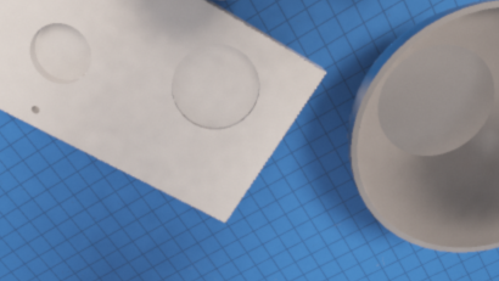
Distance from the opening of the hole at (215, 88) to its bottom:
0.4cm
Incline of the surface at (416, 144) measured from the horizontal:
0 deg
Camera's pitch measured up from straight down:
21 deg
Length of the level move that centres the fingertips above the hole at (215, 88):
0.5cm
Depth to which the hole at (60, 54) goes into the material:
1.0cm
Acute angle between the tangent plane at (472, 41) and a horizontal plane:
50 deg
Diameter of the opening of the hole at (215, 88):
5.2cm
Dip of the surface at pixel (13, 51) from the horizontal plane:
0 deg
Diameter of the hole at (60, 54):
3.5cm
